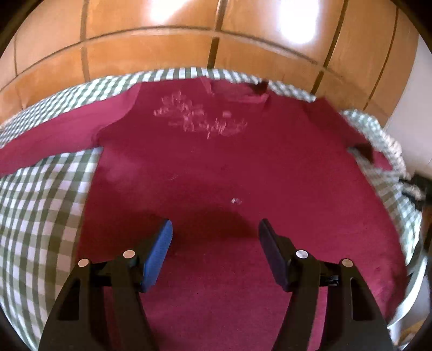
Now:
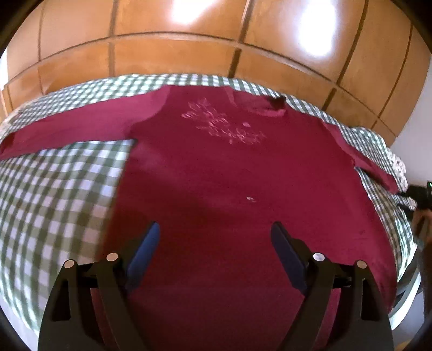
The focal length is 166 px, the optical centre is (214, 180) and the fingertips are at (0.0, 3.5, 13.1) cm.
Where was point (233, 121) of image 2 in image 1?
[211, 112]
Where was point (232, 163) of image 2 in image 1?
[210, 160]
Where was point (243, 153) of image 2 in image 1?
[222, 146]
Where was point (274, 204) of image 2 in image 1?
[261, 198]
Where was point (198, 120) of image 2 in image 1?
[171, 117]
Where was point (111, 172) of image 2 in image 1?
[80, 187]
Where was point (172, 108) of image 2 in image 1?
[143, 106]
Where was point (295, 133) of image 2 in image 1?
[282, 118]
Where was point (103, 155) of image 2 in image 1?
[73, 168]
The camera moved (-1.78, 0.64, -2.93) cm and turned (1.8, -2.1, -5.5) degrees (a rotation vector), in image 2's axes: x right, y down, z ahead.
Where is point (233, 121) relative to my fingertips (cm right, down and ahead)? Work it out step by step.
In image 1: (211, 112)
Lens distortion: small
With the camera's turn undone = (211, 112) rotated by (-1.8, 2.1, 5.5) degrees = (223, 118)
Parallax in x = 223 − 233 = -10 px
Pixels from centre = 223 − 214 = 9 px
Depth = (focal length × move right − pixels from centre × move ahead) ÷ parallax = (166 × (-1.78) − 9 × (-2.93)) ÷ (-10) = (-295.48 − (-26.37)) ÷ (-10) = -269.11 ÷ (-10) = 26.9 cm
Right of the camera ≈ 3.2 cm
Down from the camera ≈ -10.1 cm
From the fingertips = (right, down, depth) − fingertips = (3.2, -10.1, 26.9) − (0.0, 3.5, 13.1) = (3.2, -13.6, 13.8) cm
Between the fingers? no
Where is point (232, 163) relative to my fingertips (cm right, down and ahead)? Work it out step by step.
In image 1: (210, 160)
Lens distortion: too large to triangulate
Depth ≈ 19.9 cm
Right of the camera = (x − centre x) × depth ÷ focal length = (232 − 214) × 19.9 ÷ 166 = 2.2 cm
Down from the camera = (y − centre y) × depth ÷ focal length = (163 − 180) × 19.9 ÷ 166 = -2.0 cm
From the fingertips = (right, down, depth) − fingertips = (2.2, -2.0, 19.9) − (0.0, 3.5, 13.1) = (2.2, -5.5, 6.8) cm
Between the fingers? no
